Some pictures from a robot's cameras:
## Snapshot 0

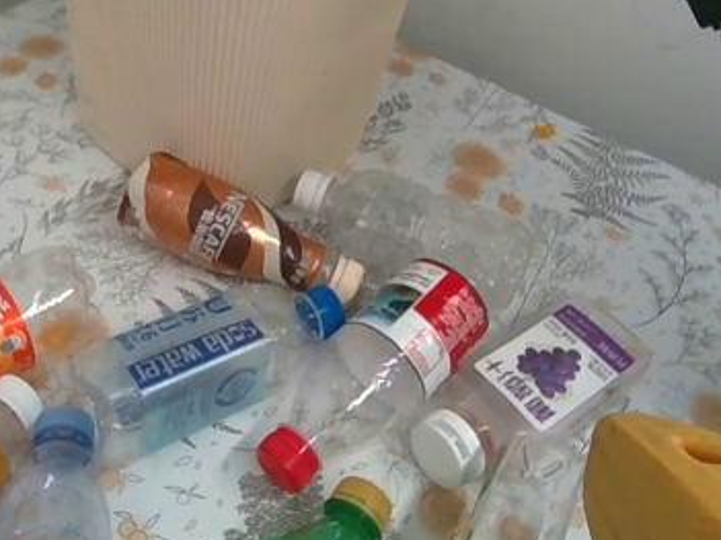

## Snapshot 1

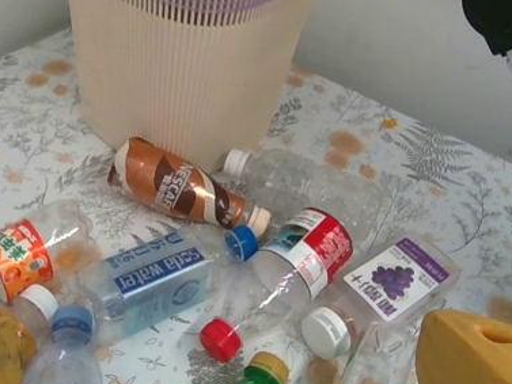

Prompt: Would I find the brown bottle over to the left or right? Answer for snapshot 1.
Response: left

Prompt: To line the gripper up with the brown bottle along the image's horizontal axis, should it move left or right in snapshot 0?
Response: left

